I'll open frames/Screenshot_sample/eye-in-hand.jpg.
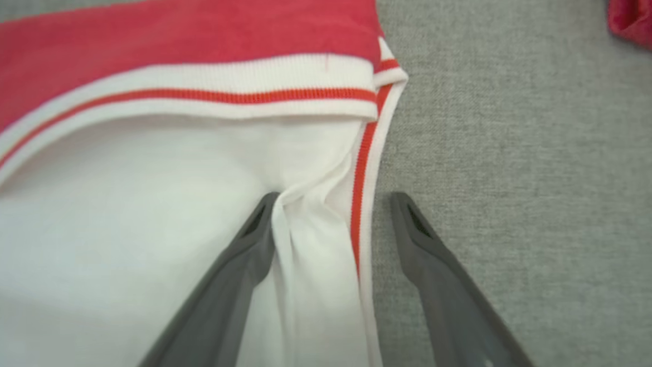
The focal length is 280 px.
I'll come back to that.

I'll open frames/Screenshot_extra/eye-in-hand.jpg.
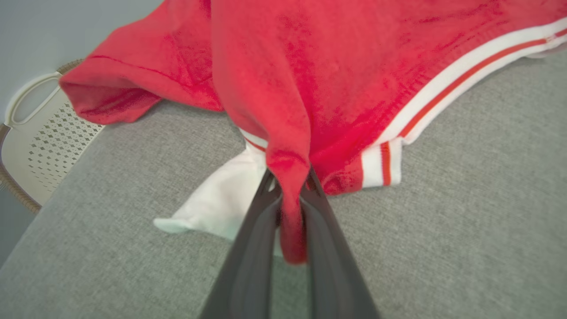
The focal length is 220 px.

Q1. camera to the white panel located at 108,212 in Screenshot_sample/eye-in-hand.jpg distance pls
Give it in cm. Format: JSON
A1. {"answer_cm": 9.2}

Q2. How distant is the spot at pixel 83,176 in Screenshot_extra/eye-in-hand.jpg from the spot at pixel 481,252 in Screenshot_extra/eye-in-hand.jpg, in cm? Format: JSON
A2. {"answer_cm": 22.4}

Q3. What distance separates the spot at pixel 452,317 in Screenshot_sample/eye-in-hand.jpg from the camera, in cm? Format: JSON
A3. {"answer_cm": 6.3}

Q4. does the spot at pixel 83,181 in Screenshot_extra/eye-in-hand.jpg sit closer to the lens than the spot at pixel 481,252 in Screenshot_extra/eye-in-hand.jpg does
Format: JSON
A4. {"answer": false}

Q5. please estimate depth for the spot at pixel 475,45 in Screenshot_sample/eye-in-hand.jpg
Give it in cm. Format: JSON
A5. {"answer_cm": 10.0}

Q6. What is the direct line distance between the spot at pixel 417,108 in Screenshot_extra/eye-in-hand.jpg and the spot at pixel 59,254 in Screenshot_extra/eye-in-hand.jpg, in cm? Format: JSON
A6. {"answer_cm": 21.5}

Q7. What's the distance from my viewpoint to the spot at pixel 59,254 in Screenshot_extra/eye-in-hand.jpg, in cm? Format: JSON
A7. {"answer_cm": 11.0}

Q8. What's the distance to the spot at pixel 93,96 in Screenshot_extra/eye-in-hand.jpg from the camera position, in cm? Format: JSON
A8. {"answer_cm": 12.9}

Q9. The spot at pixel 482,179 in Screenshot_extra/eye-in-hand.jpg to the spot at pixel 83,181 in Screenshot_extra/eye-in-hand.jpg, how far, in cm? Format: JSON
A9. {"answer_cm": 23.0}

